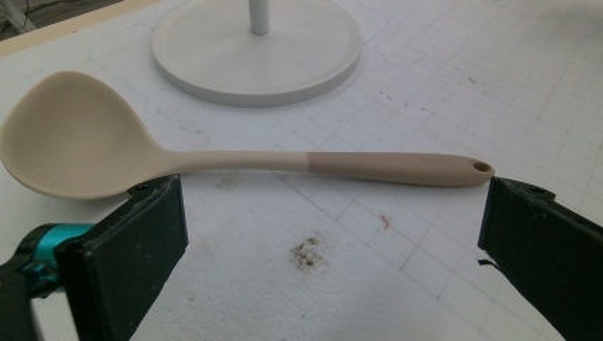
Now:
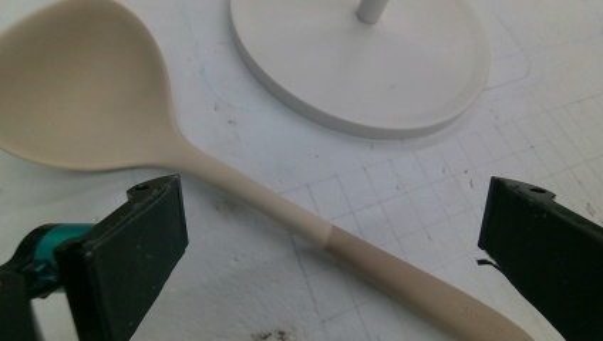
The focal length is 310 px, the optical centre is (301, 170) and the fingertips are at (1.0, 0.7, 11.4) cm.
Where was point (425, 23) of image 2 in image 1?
[302, 19]
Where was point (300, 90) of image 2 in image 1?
[238, 89]
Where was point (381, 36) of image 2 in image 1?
[275, 38]
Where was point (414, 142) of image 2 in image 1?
[336, 90]
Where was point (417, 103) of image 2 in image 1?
[323, 65]
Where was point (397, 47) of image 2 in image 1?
[290, 40]
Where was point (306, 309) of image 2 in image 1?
[319, 217]
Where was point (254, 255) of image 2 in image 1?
[263, 203]
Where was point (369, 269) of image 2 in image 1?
[347, 167]
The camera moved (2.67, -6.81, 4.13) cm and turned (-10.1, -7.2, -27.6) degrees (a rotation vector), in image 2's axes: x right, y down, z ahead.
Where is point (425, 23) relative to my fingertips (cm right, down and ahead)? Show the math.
In image 1: (302, 19)
Lens distortion: small
Corrected for the turn = (302, 19) rotated by (10.1, 7.2, 27.6) degrees = (436, -28)
Disparity in y = -28 - 23 = -51 px
Pixels from centre = -28 - 170 = -198 px
Depth = (focal length · move down - pixels from centre · move ahead) / disparity = (310 · (-6.81) - (-198) · 4.13) / (-51) = (-2111.1 - (-817.74)) / (-51) = -1293.36 / (-51) = 25.4 cm
Right of the camera ≈ 10.2 cm
Down from the camera ≈ -12.2 cm
From the fingertips = (right, down, depth) - fingertips = (10.2, -12.2, 25.4) - (1.0, 0.7, 11.4) = (9.2, -12.9, 14.0) cm
Would the fingertips close on that exact spot? no
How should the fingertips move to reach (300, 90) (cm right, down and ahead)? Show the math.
In image 1: (238, 89)
Lens distortion: small
Corrected for the turn = (238, 89) rotated by (10.1, 7.2, 27.6) degrees = (334, 18)
Disparity in y = 18 - 90 = -72 px
Pixels from centre = 18 - 170 = -152 px
Depth = (focal length · move down - pixels from centre · move ahead) / disparity = (310 · (-6.81) - (-152) · 4.13) / (-72) = (-2111.1 - (-627.76)) / (-72) = -1483.34 / (-72) = 20.6 cm
Right of the camera = (x - centre x) · depth / focal length = (300 - 301) · 20.6 / 310 = -0.1 cm
Down from the camera = (y - centre y) · depth / focal length = (90 - 170) · 20.6 / 310 = -5.3 cm
From the fingertips = (right, down, depth) - fingertips = (-0.1, -5.3, 20.6) - (1.0, 0.7, 11.4) = (-1.1, -6.0, 9.2) cm
Would the fingertips close on that exact spot? no
